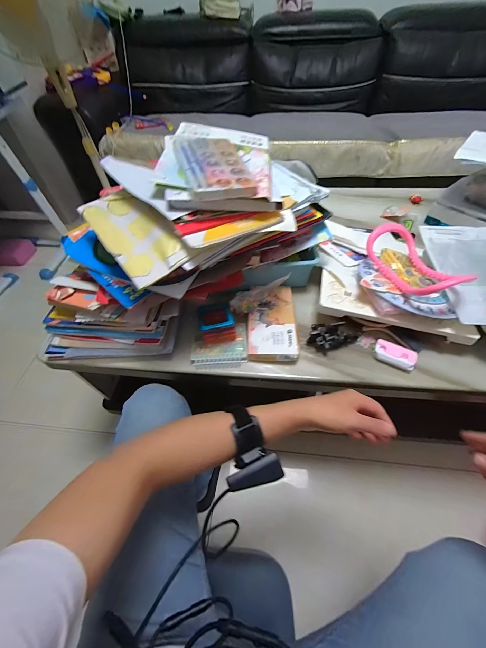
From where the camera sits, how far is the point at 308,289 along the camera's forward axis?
0.62m

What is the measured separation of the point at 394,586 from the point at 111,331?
0.58m

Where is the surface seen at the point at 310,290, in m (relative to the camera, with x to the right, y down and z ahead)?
(0.158, -0.078, 0.619)

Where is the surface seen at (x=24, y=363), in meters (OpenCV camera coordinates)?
(-1.045, 0.188, 1.256)

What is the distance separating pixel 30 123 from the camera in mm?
1228

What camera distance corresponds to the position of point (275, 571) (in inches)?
19.11

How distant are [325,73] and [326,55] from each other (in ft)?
0.24

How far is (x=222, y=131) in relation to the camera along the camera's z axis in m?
0.52

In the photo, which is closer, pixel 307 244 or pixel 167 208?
pixel 167 208

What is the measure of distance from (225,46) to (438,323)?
191.5 cm

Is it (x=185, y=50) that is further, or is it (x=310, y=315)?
(x=185, y=50)

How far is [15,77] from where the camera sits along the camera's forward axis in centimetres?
101.7

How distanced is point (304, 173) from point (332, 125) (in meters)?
1.16

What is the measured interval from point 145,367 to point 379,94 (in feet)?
6.38

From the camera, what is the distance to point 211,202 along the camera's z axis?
0.38m

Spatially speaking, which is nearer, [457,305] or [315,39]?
[457,305]

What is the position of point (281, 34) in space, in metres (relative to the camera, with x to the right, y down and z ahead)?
(0.215, -1.630, 1.478)

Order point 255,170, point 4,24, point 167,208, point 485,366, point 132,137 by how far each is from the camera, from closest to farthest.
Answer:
point 167,208
point 255,170
point 485,366
point 4,24
point 132,137

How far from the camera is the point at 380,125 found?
1.56 m

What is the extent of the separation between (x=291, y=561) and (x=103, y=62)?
2.47 metres

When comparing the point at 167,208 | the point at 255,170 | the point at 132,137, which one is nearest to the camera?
the point at 167,208

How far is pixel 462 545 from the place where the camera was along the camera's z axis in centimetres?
33.9

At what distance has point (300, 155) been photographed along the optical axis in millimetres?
1276
